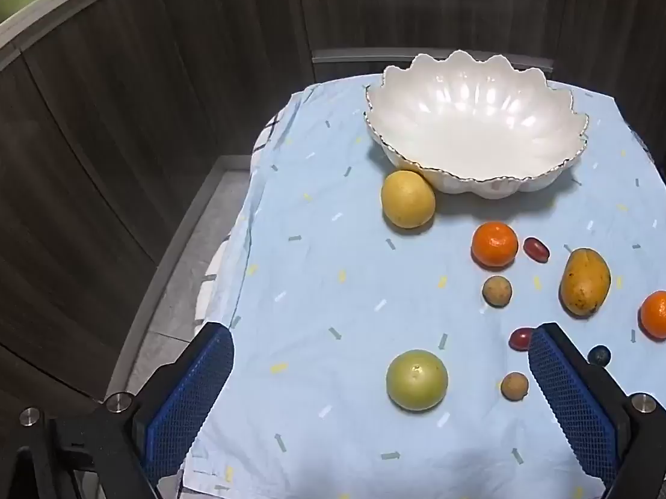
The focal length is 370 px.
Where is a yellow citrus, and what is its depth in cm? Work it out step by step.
Pixel: (408, 199)
Opposite edges: (405, 169), (410, 231)
Size in pixels = sqrt((410 - 405)^2 + (231 - 169)^2) = 62 px
Physical size ≈ 6.2 cm
Depth = focal length * physical size / size in pixels = 370 * 6.2 / 62 = 37.0 cm
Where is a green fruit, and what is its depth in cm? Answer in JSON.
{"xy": [417, 380], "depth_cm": 24.9}
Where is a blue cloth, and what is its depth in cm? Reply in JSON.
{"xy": [325, 294], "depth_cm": 34.4}
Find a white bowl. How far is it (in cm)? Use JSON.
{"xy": [476, 126], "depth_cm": 49.9}
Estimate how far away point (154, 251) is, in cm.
84.7
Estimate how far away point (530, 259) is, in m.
0.359
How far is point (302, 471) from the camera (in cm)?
23.8
